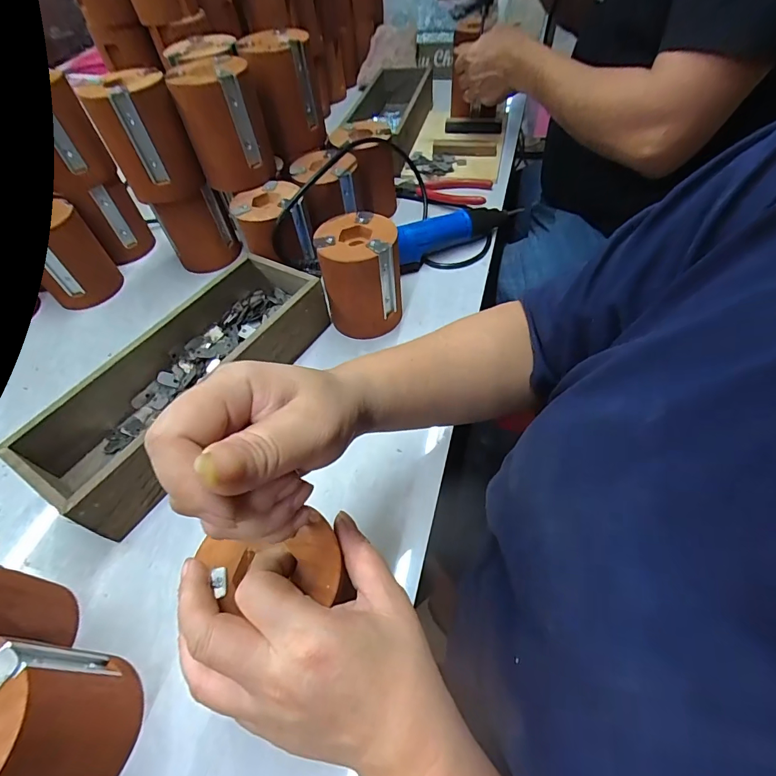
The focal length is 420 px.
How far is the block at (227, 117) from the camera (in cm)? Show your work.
Opposite edges: (202, 59), (245, 191)
Real size ≈ 14.5 cm
Size in pixels = sqrt((245 - 202)^2 + (191 - 59)^2) = 139 px
Depth = focal length * real size / size in pixels = 420 * 14.5 / 139 = 43.8 cm
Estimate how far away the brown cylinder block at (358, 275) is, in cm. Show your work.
Opposite edges: (354, 213), (362, 339)
Real size ≈ 13.0 cm
Size in pixels = sqrt((362 - 354)^2 + (339 - 213)^2) = 126 px
Depth = focal length * real size / size in pixels = 420 * 13.0 / 126 = 43.3 cm
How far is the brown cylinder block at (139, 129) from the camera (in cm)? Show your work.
Opposite edges: (114, 73), (168, 203)
Real size ≈ 14.6 cm
Size in pixels = sqrt((168 - 114)^2 + (203 - 73)^2) = 141 px
Depth = focal length * real size / size in pixels = 420 * 14.6 / 141 = 43.5 cm
